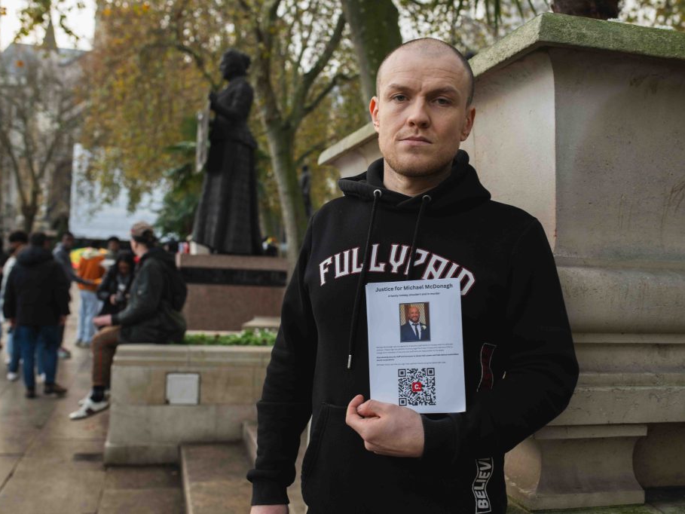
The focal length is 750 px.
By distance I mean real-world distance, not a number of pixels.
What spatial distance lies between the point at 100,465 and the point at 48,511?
3.84ft

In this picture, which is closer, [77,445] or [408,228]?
[408,228]

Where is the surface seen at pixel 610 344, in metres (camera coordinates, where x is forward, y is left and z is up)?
(2.23, -0.80, -0.26)

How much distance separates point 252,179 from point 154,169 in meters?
12.1

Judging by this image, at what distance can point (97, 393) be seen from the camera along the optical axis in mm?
7357

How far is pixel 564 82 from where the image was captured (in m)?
2.23

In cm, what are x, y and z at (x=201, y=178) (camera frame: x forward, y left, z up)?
(2281, 428, 237)

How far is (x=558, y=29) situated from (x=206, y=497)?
11.5 ft

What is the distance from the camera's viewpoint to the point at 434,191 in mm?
1773

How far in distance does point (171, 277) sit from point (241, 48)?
11.2 m

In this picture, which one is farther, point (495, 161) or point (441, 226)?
point (495, 161)

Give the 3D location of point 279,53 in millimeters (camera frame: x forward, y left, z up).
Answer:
(18184, 1518, 4934)

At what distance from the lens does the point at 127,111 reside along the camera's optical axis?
18.9 m

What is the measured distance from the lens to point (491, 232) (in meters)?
1.73

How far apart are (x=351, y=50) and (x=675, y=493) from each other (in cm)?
1659

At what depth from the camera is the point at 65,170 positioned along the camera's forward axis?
158ft

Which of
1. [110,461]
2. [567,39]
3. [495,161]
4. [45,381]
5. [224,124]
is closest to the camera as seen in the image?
[567,39]

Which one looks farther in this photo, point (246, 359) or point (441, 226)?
point (246, 359)

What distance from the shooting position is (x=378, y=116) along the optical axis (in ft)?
6.23

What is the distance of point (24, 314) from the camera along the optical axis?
30.1 ft

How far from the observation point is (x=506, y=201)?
251 centimetres

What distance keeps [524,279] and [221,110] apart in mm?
10099

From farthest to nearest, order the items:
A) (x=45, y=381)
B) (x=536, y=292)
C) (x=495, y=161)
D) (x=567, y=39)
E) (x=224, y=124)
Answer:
(x=224, y=124)
(x=45, y=381)
(x=495, y=161)
(x=567, y=39)
(x=536, y=292)
